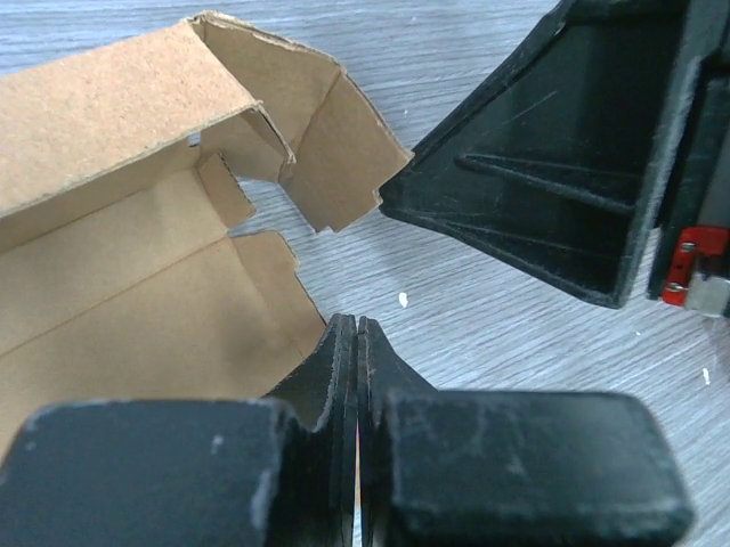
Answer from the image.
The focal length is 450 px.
How far from the camera would you say the spot at (445, 57) is?
Answer: ~212 millimeters
Give me the depth of the box at (127, 239).
Answer: ~145 millimeters
Find the distance between the spot at (528, 42) and the camera.
Answer: ~92 millimeters
Is the spot at (9, 241) further away from the camera than the spot at (375, 258)? Write 1 for yes and 0 for no.
Answer: 0
Which is the closer of the two, the spot at (692, 227) or the spot at (445, 105)?
Answer: The spot at (692, 227)
how far is it the spot at (375, 258) to the box at (127, 239)
Answer: ~90 millimeters
